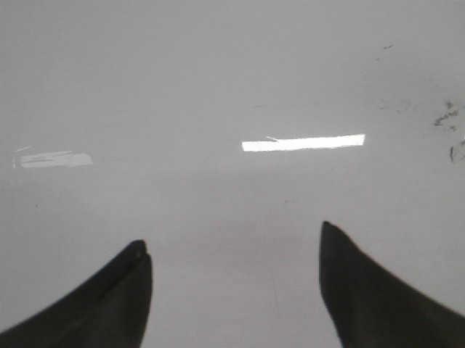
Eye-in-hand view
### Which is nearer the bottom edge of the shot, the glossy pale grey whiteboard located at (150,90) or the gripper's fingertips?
the gripper's fingertips

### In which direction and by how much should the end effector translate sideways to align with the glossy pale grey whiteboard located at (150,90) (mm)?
90 millimetres to the left

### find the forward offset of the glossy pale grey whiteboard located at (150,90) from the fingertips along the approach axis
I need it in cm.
28.7 centimetres

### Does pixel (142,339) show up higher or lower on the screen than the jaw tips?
lower

